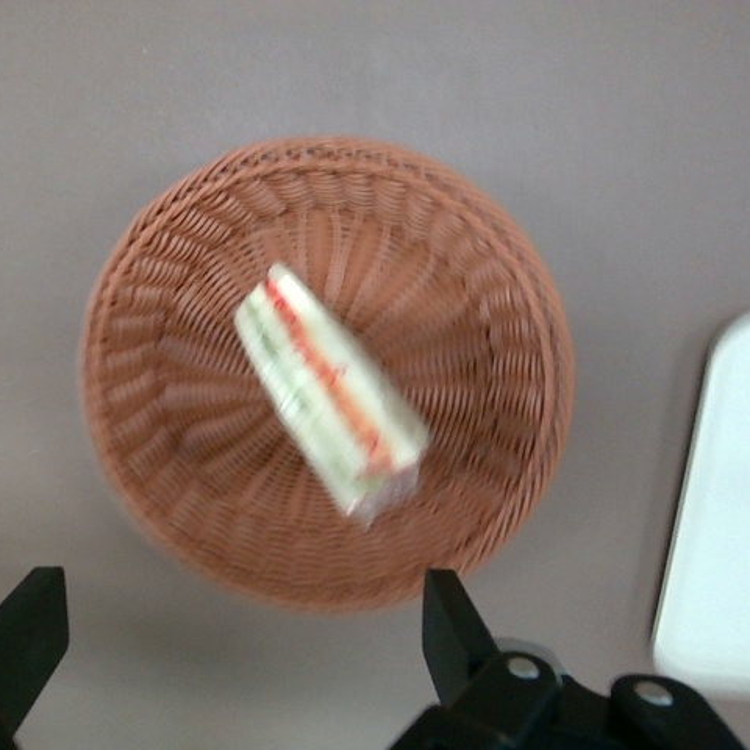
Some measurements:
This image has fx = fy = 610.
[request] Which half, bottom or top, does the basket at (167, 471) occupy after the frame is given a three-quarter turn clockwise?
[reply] Bottom.
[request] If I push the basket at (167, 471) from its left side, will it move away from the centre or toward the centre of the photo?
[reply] Toward the centre.
